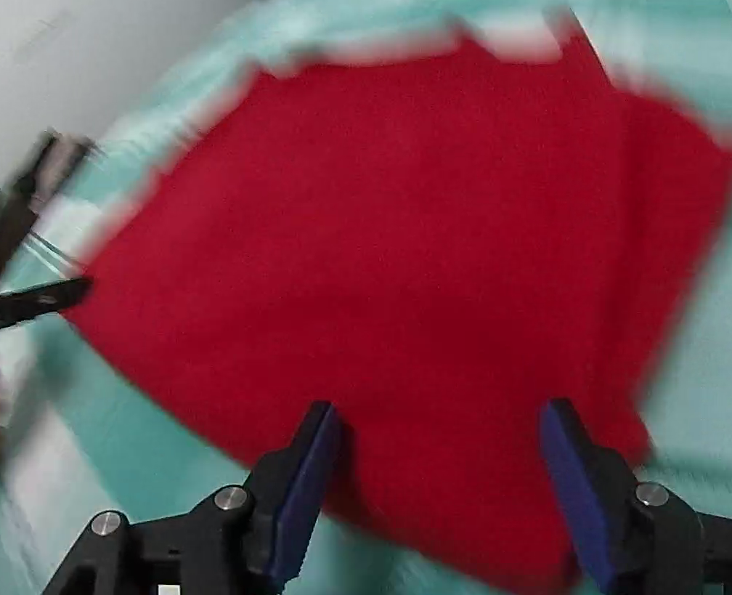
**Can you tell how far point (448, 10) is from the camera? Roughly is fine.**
Roughly 303 millimeters from the viewpoint.

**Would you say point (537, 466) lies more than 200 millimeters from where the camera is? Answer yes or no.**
No

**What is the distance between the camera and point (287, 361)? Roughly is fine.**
Roughly 149 millimeters.

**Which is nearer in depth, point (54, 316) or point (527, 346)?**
Point (527, 346) is closer.

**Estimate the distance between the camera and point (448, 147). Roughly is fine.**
I'd estimate 181 millimeters.

